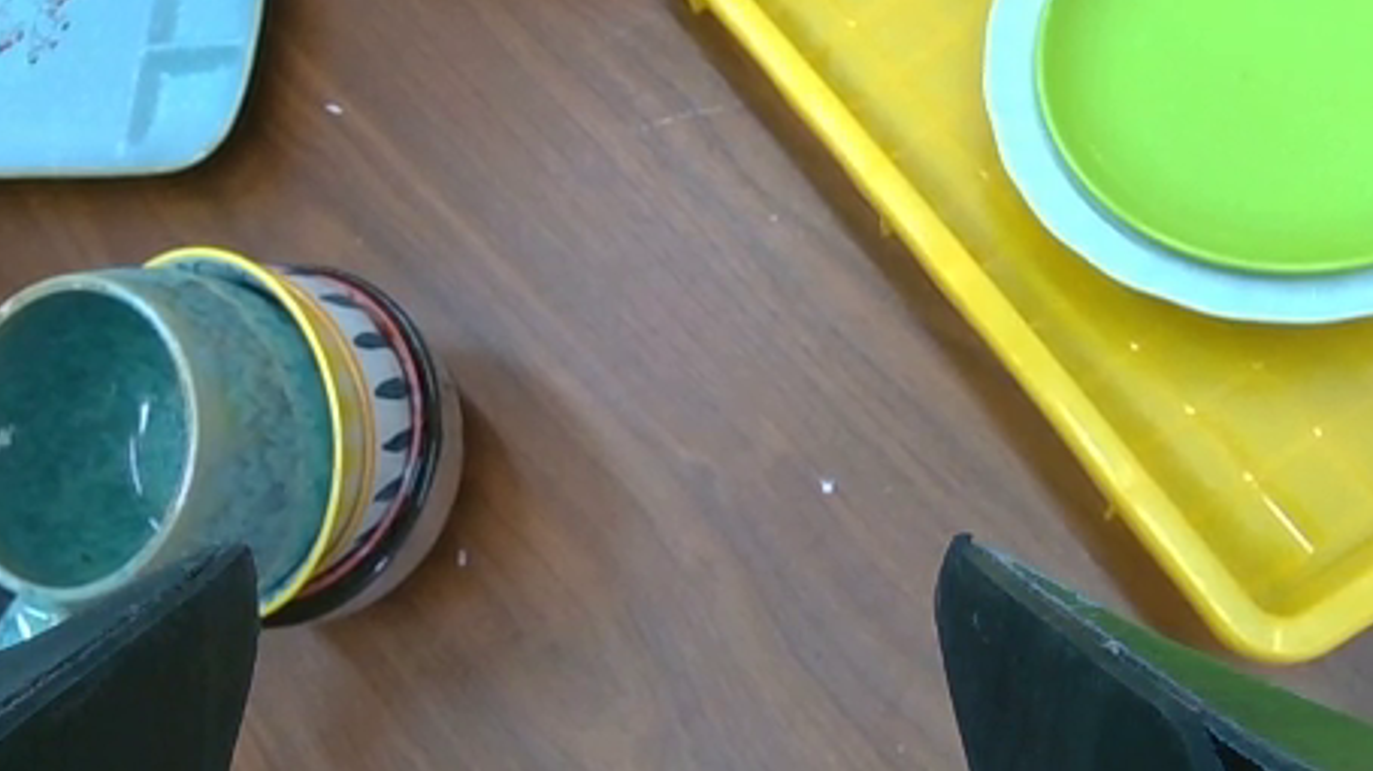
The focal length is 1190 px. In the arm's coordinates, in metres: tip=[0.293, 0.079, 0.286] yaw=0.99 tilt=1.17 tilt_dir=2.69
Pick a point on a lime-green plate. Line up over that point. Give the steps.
Lime-green plate: at (1292, 46)
Going straight down, the gripper lands at: (840, 692)
Error right in the image ≈ 0.159 m
Error up in the image ≈ 0.195 m
Image right, in the arm's axes = (cos(yaw), sin(yaw)) = (cos(0.99), sin(0.99)) = (0.549, 0.836)
Image up, in the arm's axes = (-sin(yaw), cos(yaw)) = (-0.836, 0.549)
Move = error right * image right + error up * image up = 0.159 * (0.549, 0.836) + 0.195 * (-0.836, 0.549) = (-0.076, 0.240) m
Target = tip + move = (0.293, 0.079) + (-0.076, 0.240) = (0.217, 0.319) m
Distance to move = sqrt((-0.076)^2 + 0.240^2) = 0.252 m
Lined up before moving (within 0.02 m)? 0.252 >= 0.02, so no
